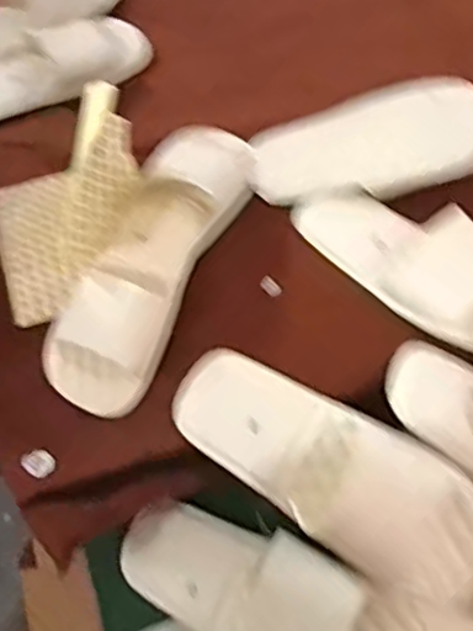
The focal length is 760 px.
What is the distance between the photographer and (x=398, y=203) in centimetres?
76.9

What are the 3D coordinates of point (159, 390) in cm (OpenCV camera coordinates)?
(-7.1, 6.8, 70.0)

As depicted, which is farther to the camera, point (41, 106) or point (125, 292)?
point (41, 106)

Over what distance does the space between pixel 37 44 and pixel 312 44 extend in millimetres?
355

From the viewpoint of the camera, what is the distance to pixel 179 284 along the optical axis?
0.720 metres

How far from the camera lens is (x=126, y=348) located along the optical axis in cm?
69.7

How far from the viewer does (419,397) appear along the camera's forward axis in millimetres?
685

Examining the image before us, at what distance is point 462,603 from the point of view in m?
0.680

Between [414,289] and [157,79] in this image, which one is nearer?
[414,289]

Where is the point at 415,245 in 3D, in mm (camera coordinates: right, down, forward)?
(170, -68, 747)

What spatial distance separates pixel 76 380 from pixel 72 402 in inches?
0.83

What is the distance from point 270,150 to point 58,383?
0.323 m

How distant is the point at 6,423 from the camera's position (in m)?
0.699

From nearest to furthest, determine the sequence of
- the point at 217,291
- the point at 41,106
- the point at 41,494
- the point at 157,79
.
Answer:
the point at 41,494 < the point at 217,291 < the point at 41,106 < the point at 157,79

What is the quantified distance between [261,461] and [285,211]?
260 mm

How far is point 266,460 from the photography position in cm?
66.7

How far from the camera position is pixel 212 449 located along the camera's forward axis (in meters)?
0.673

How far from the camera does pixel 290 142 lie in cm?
78.8

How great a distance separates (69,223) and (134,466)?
0.260 metres

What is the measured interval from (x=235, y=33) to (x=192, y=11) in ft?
0.209

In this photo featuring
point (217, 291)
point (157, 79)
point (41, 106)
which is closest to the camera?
point (217, 291)

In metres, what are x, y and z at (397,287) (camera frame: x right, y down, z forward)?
(0.150, -0.027, 0.735)

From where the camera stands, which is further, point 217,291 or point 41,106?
point 41,106
